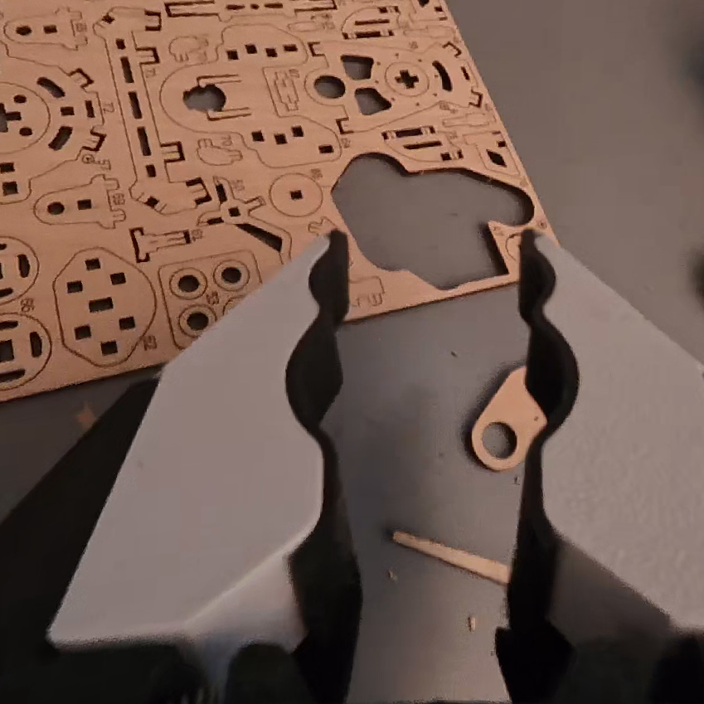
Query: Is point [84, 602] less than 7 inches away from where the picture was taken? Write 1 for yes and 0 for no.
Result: 1
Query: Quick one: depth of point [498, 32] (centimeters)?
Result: 24.0 centimeters
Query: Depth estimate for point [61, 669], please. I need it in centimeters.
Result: 6.7 centimeters
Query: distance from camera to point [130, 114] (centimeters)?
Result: 20.0 centimeters
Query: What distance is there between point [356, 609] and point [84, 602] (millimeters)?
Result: 102 millimeters
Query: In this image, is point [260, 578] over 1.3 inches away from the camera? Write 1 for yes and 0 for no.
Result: 1
